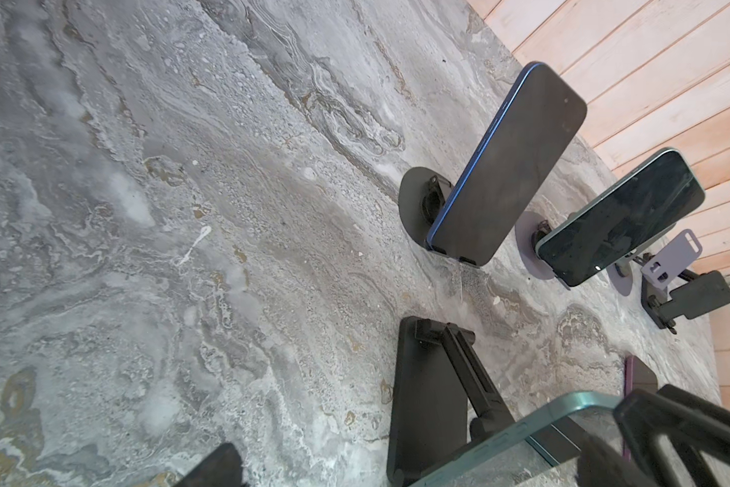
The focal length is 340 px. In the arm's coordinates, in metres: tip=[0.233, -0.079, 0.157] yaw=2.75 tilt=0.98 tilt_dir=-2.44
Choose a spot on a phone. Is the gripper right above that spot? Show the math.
Phone: at (539, 118)
Where the gripper would land: (273, 425)
Error right in the picture ≈ 0.124 m
Error up in the picture ≈ 0.187 m
Picture right, in the arm's axes = (cos(yaw), sin(yaw)) = (cos(2.75), sin(2.75)) = (-0.924, 0.382)
Picture up, in the arm's axes = (-sin(yaw), cos(yaw)) = (-0.382, -0.924)
Move = error right × picture right + error up × picture up = 0.124 × (-0.924, 0.382) + 0.187 × (-0.382, -0.924) = (-0.186, -0.125) m
Goal = tip + move = (0.233, -0.079) + (-0.186, -0.125) = (0.047, -0.204) m
Distance to move = √((-0.186)² + (-0.125)²) = 0.224 m
Lined up (within 0.02 m)? 0.224 ≥ 0.02, so no
